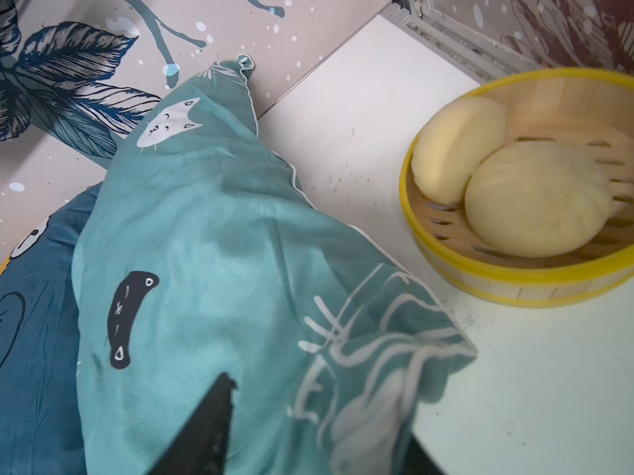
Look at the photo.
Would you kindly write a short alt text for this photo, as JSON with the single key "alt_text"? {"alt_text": "A teal patterned pillow beside a round, yellow-rimmed basket holding pale buns on a white surface."}
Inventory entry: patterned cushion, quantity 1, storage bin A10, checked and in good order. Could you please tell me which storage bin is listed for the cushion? Bin A10
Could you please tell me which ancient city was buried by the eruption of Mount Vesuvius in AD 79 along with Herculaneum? Pompeii
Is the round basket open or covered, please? Open, with no lid on
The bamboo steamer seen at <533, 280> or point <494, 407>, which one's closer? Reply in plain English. The bamboo steamer seen at <533, 280>, it seems.
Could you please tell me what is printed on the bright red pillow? The pillow is actually teal rather than red, and it has cartoon-like designs printed on it, including a white animal face.
